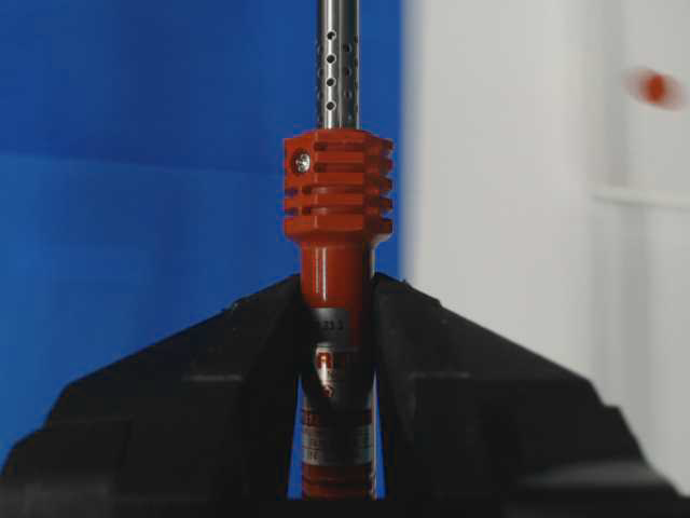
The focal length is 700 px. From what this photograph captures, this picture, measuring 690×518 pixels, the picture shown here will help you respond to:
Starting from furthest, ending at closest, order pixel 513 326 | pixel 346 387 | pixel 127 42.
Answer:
pixel 127 42 > pixel 513 326 > pixel 346 387

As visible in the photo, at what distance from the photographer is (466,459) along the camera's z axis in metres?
0.071

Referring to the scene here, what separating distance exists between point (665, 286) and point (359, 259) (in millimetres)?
214

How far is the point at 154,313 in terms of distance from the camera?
314 mm

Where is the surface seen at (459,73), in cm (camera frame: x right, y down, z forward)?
(5.7, -9.4, 33.8)

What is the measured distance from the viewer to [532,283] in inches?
12.26

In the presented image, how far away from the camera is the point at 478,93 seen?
0.335 metres

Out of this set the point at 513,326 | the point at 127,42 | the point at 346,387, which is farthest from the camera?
the point at 127,42

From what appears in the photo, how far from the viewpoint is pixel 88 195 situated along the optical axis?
326mm

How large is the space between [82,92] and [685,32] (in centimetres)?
29.0

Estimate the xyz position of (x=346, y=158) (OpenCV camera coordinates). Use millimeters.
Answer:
(1, -23, 145)

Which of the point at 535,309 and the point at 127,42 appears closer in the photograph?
the point at 535,309

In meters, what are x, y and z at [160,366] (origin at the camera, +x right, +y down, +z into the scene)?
(-0.023, 0.012, 0.089)

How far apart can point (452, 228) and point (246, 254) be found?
9.5 cm

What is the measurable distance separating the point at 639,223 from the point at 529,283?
2.29 inches

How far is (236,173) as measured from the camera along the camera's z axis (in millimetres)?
331

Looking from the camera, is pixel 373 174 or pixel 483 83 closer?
pixel 373 174

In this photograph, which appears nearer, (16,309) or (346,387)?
(346,387)

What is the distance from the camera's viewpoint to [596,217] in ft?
1.045

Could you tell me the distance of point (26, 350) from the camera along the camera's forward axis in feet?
1.016

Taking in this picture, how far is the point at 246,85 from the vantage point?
343 mm

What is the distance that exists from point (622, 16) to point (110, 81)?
250 millimetres

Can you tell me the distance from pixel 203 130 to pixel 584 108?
7.16 inches
